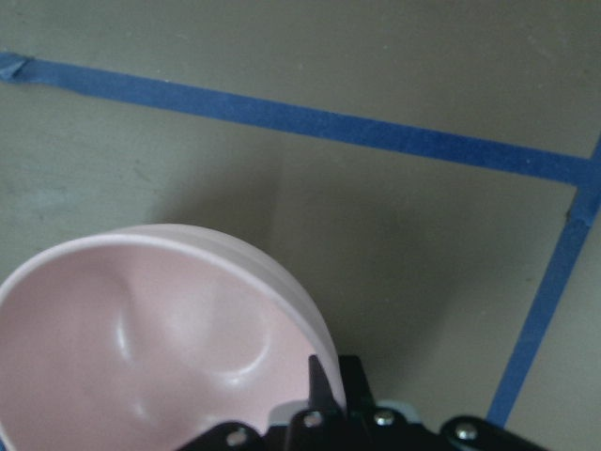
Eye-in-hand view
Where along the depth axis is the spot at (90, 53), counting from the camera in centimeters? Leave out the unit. 15.6
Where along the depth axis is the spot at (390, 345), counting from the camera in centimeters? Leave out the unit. 18.8
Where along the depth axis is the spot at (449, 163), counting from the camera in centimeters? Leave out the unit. 16.0
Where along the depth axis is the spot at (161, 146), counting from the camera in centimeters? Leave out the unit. 16.6
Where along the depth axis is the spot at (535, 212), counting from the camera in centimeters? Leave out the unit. 16.4
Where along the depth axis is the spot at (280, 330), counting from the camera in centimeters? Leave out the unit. 17.6
